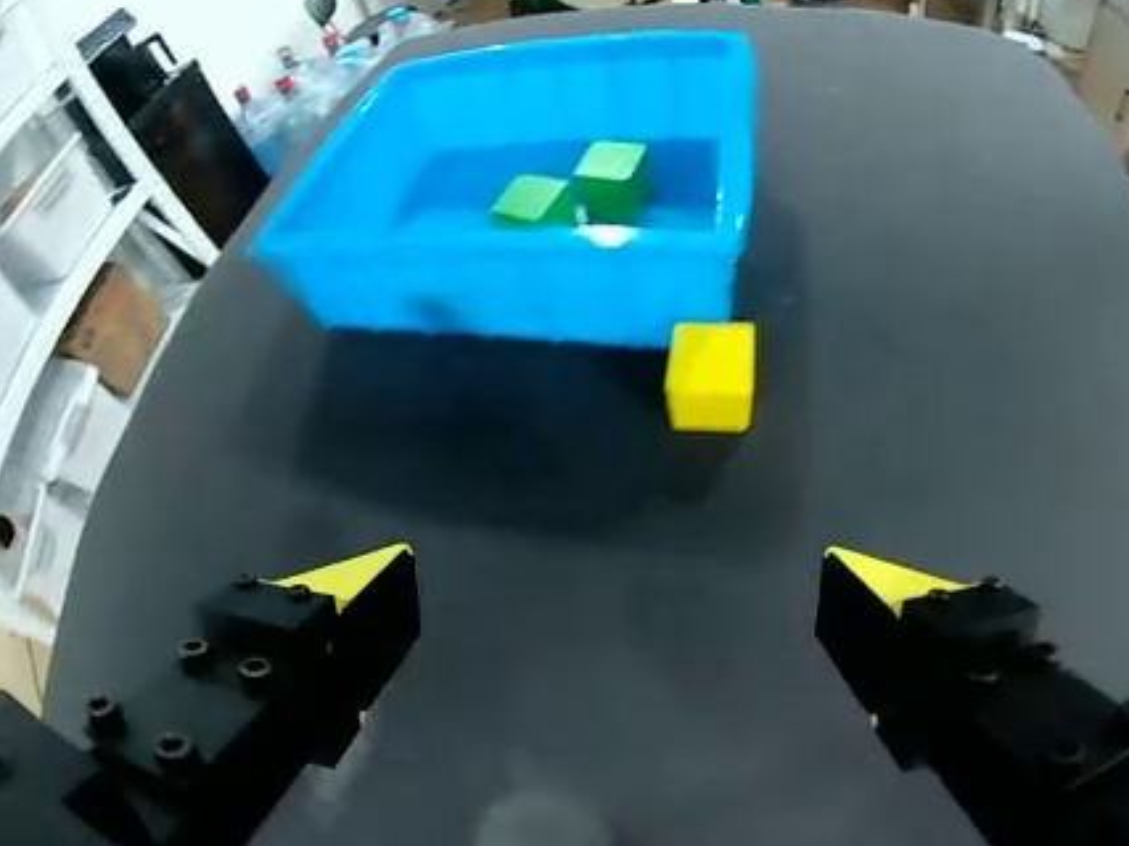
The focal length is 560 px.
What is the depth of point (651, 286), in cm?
20.5
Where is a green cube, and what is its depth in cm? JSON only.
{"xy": [609, 181], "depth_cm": 26.3}
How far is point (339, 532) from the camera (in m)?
0.219
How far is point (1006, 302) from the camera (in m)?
0.228
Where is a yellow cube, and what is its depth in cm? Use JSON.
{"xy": [709, 366], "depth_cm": 20.1}
